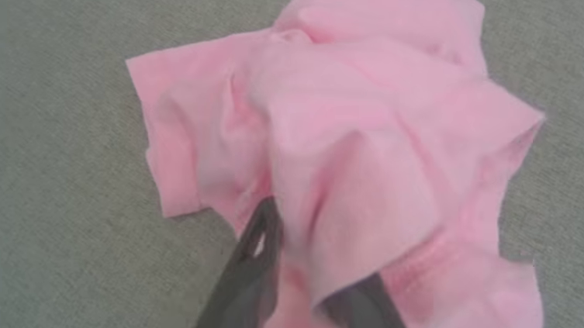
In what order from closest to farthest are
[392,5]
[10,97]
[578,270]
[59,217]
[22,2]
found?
[392,5] < [578,270] < [59,217] < [10,97] < [22,2]

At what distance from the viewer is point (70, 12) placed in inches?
9.35

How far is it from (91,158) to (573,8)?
0.286m

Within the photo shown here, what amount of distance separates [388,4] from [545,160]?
0.114m

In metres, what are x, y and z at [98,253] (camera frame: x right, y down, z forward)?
(-0.098, 0.045, 0.191)

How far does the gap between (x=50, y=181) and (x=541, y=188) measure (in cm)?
25.2

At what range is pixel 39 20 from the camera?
9.37 inches

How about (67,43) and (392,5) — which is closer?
(392,5)

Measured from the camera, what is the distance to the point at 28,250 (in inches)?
7.73

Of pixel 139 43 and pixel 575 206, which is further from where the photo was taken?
pixel 139 43

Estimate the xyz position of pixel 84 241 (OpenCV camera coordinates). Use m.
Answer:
(-0.106, 0.040, 0.194)

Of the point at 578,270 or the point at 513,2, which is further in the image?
the point at 513,2

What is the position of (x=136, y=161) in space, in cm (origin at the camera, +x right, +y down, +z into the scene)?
(-8.2, -0.1, 20.3)

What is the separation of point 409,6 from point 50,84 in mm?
200

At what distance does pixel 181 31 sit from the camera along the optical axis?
22.7cm

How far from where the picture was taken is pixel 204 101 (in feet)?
0.526

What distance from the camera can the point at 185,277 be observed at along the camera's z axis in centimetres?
18.4

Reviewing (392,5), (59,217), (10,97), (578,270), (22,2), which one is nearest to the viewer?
(392,5)

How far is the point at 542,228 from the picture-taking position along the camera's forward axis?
179 mm

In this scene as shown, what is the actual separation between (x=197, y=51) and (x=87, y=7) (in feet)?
0.310

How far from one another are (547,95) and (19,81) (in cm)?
29.8

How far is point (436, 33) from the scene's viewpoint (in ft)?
0.493

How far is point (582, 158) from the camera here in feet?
0.623
